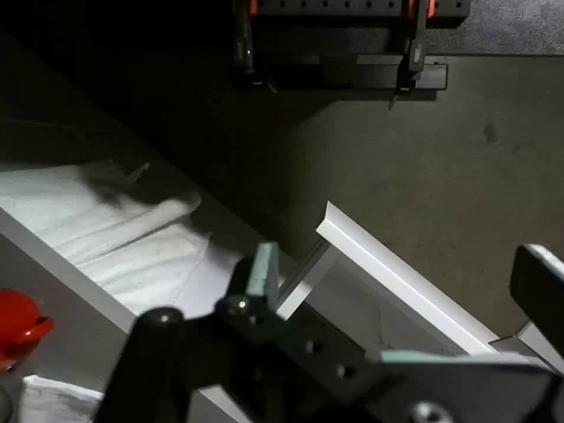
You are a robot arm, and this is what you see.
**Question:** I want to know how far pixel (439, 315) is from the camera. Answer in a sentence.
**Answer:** The camera sees pixel (439, 315) at a depth of 0.453 m.

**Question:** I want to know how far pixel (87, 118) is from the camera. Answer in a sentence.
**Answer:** The camera sees pixel (87, 118) at a depth of 1.198 m.

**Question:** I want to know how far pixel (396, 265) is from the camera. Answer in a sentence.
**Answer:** The camera sees pixel (396, 265) at a depth of 0.501 m.

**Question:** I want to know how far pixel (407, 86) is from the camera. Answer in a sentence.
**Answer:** The camera sees pixel (407, 86) at a depth of 0.549 m.

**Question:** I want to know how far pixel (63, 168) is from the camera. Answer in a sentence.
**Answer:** The camera sees pixel (63, 168) at a depth of 0.782 m.

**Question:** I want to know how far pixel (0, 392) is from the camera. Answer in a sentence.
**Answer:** The camera sees pixel (0, 392) at a depth of 0.500 m.

